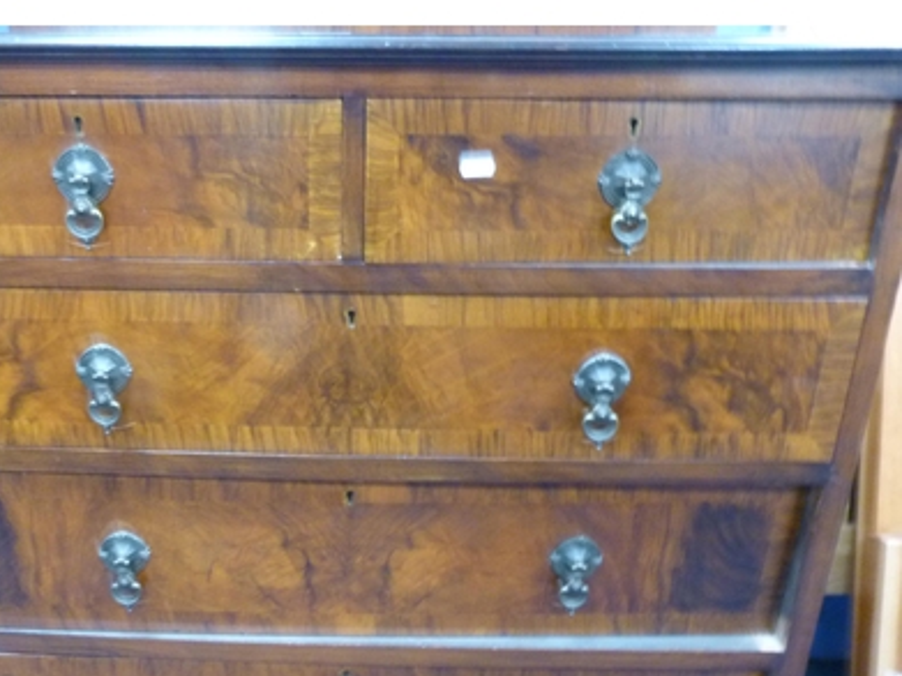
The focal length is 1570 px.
In the real scene, pixel (121, 301) and pixel (192, 250) are separated by 0.1 m, point to point.
The distance from the camera to the drawer front at (367, 370) is 1.5 m.
From the lens, the handle backplate at (630, 194) is about 1.4 m away.
As the crow flies, the handle backplate at (630, 194) to the drawer front at (367, 370) is 0.3 m.
Seen from the camera, pixel (121, 301) lies at a depth of 1.5 m.
The estimated depth of the brass hardware at (84, 190) from the camera is 1.4 m.
